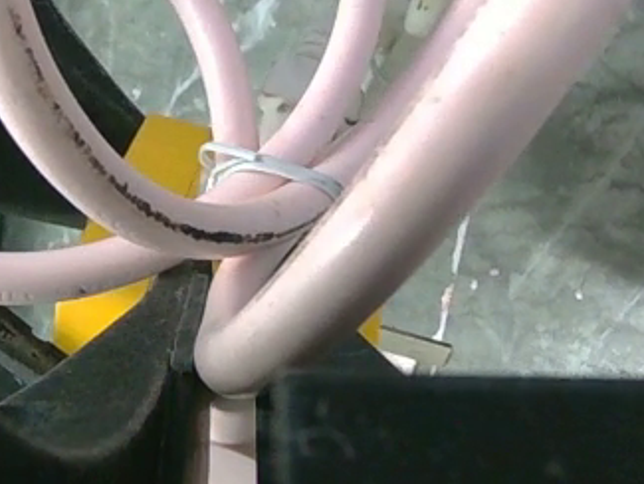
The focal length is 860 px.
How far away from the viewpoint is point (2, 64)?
0.276 feet

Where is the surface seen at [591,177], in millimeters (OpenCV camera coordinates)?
(77, -19, 250)

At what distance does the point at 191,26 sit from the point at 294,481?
0.364 ft

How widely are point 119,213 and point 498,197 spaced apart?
192 mm

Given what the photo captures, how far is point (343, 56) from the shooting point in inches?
4.99

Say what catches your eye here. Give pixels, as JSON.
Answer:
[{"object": "pink cable coil", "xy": [541, 28]}]

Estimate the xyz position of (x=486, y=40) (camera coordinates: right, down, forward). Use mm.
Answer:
(13, -16, 66)

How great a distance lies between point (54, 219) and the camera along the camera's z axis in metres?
0.228

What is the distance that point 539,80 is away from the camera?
0.216ft

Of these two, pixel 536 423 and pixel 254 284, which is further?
pixel 254 284

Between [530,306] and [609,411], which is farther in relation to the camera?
[530,306]

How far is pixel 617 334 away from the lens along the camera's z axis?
251mm

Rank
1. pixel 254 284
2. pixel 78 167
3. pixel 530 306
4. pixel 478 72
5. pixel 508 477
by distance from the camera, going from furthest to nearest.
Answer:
pixel 530 306, pixel 254 284, pixel 78 167, pixel 478 72, pixel 508 477

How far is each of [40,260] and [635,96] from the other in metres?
0.180

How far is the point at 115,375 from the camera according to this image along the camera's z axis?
8.6 centimetres

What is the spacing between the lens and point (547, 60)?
0.065m

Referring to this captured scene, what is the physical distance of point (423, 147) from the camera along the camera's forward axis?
71mm

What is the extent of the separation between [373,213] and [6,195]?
0.175 metres
